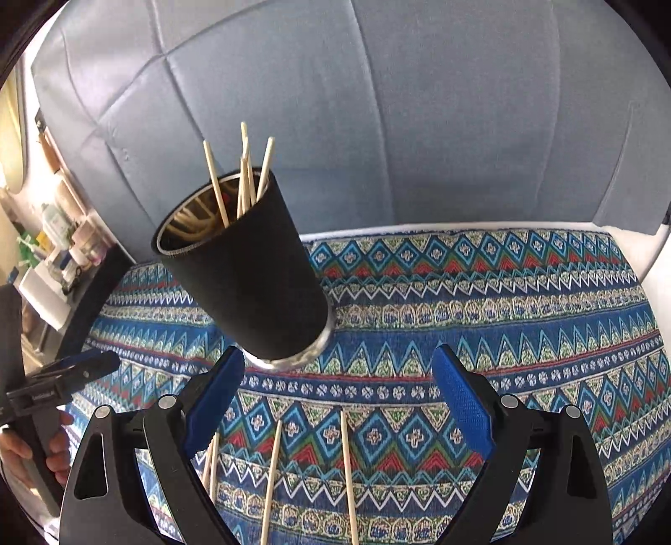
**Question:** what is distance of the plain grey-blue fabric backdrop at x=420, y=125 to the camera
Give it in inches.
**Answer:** The depth is 8.6 in.

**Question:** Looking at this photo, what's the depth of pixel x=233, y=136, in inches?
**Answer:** Somewhere near 9.8 in.

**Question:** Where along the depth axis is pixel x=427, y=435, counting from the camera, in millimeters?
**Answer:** It's about 177 mm away.

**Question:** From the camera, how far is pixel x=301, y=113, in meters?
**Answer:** About 0.226 m.

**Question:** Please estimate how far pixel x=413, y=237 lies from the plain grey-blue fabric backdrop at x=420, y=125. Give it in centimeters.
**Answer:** I get 14.7 cm.

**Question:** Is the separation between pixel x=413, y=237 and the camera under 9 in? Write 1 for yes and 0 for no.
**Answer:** 0

